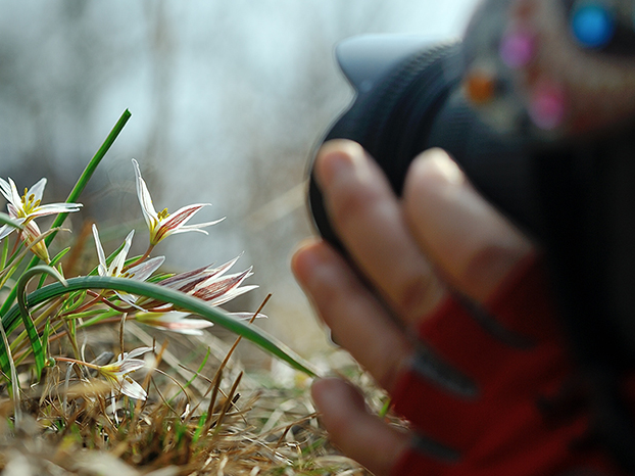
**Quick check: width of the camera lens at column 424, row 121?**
0.079 m

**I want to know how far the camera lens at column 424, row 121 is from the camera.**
0.313 m

